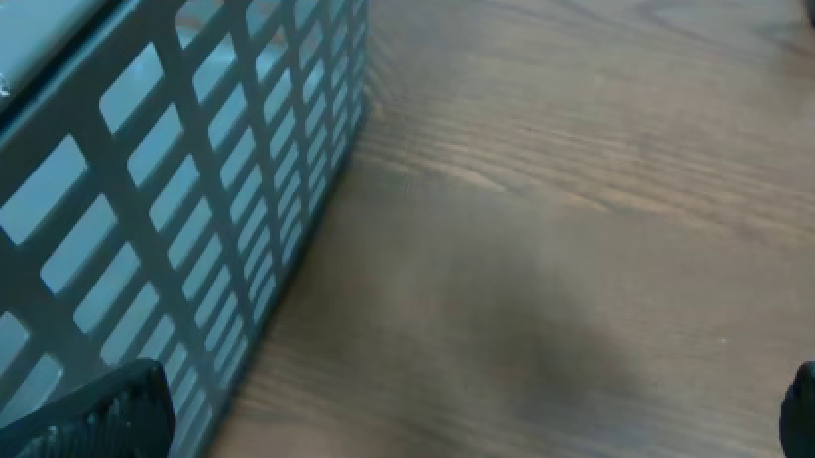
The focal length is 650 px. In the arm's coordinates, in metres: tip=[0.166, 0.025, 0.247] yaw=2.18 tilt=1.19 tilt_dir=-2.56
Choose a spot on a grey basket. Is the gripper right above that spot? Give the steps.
Grey basket: at (82, 177)
Spot straight below the gripper: below the picture
Error right in the picture ≈ -0.092 m
Error up in the picture ≈ 0.063 m
Picture right, in the arm's axes = (cos(yaw), sin(yaw)) = (cos(2.18), sin(2.18)) = (-0.572, 0.820)
Picture up, in the arm's axes = (-sin(yaw), cos(yaw)) = (-0.820, -0.572)
Move = error right · picture right + error up · picture up = -0.092 · (-0.572, 0.820) + 0.063 · (-0.820, -0.572) = (0.001, -0.111) m
Target = tip + move = (0.166, 0.025) + (0.001, -0.111) = (0.167, -0.086) m
Distance to move = √(0.001² + (-0.111)²) = 0.111 m
Lined up (within 0.02 m)? 0.111 ≥ 0.02, so no
